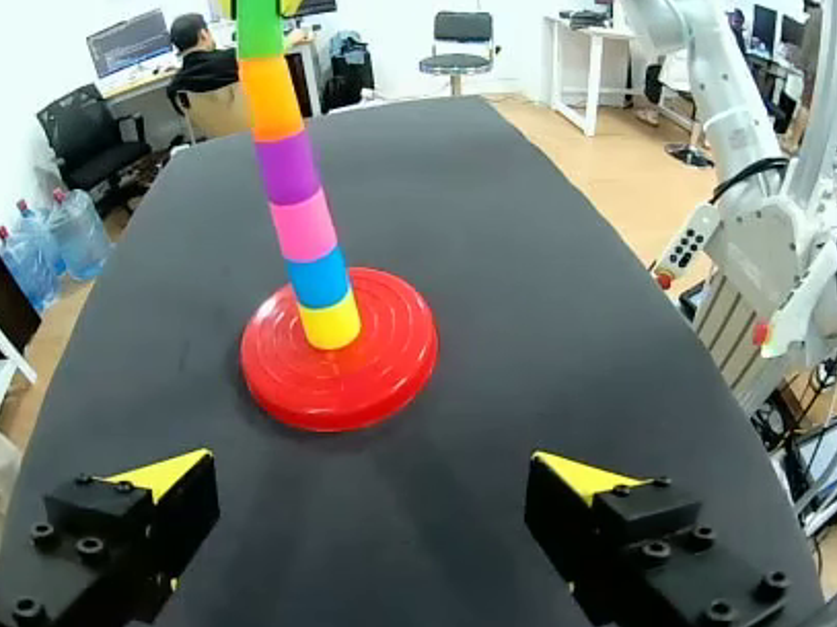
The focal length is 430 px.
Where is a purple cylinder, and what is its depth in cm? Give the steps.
Pixel: (288, 167)
Edges: (261, 176), (313, 163)
Span in the image = √((313 − 261)² + (176 − 163)²) = 54 px
Physical span ≈ 3.4 cm
Depth = focal length × physical span / span in the image = 430 × 3.4 / 54 = 27.1 cm
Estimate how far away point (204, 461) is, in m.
0.10
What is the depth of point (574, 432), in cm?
29.1
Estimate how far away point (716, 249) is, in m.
0.46
